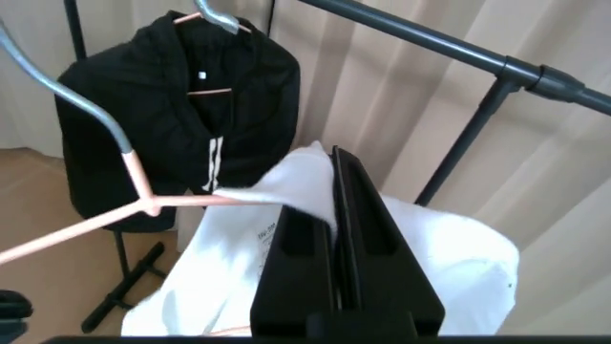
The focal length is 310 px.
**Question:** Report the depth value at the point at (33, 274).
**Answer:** About 1.120 m.

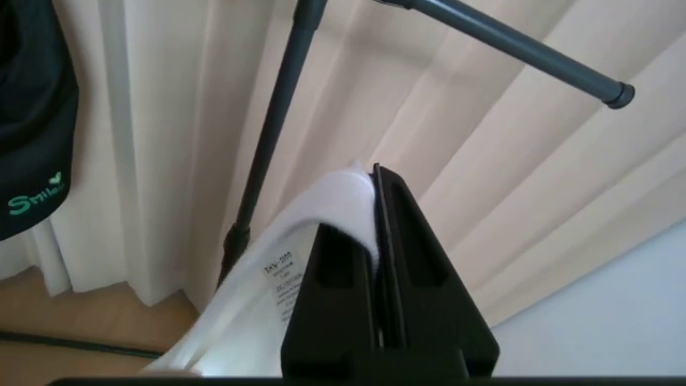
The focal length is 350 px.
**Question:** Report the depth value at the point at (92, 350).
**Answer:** About 1.091 m.

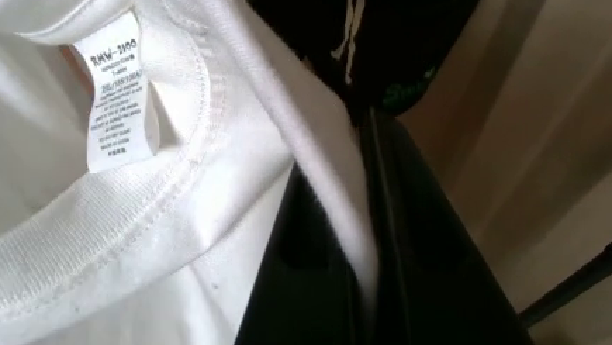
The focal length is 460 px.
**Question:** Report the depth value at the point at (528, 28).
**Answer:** About 0.646 m.

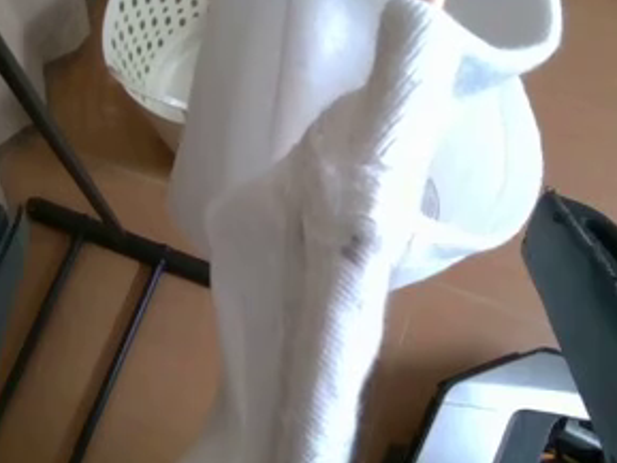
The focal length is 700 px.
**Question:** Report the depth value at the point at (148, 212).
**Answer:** About 1.293 m.

